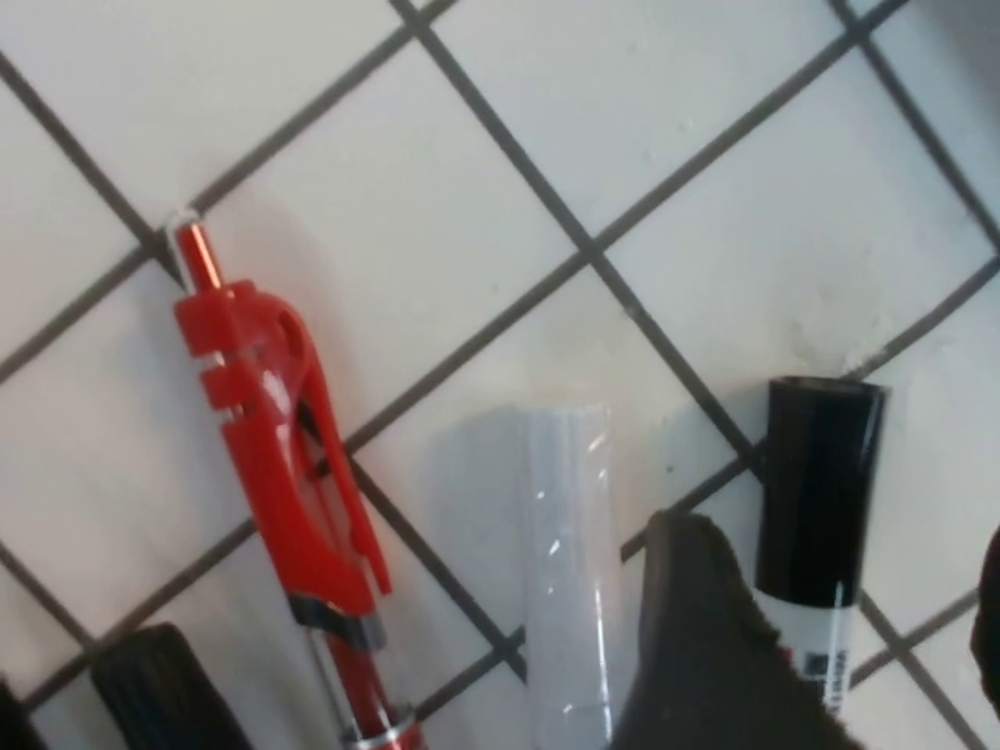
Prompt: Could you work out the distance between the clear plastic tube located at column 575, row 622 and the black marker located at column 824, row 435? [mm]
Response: Roughly 43 mm.

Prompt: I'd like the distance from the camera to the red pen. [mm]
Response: 128 mm from the camera.

